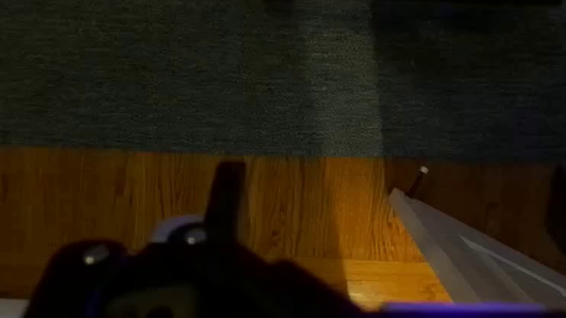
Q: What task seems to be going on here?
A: It isn't clear, as the gripper doesn't appear to be handling anything identifiable.
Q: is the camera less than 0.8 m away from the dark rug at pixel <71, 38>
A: No
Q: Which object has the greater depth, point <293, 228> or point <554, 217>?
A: Point <293, 228>
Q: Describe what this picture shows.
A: A dim view shows a dark grey woven surface beside a strip of brown wood, with a dark gripper at the lower left and a pale, pointed object at the lower right.
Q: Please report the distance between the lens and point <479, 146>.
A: Roughly 1.3 m
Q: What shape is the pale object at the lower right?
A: Long, with a pointed end
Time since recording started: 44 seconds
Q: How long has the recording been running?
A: It has been running for 44 seconds.
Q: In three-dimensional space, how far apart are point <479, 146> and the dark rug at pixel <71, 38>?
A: Roughly 1.0 m
